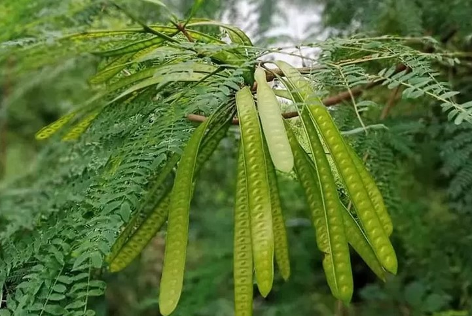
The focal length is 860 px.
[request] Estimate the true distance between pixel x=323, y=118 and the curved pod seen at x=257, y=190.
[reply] Approx. 6.8 cm
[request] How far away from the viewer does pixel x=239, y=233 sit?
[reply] Approx. 59.4 cm
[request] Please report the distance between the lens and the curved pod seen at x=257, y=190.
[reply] Approx. 57.3 cm
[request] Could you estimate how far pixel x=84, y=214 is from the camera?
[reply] Approx. 64.0 cm
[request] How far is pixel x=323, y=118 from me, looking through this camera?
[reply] Approx. 58.8 cm
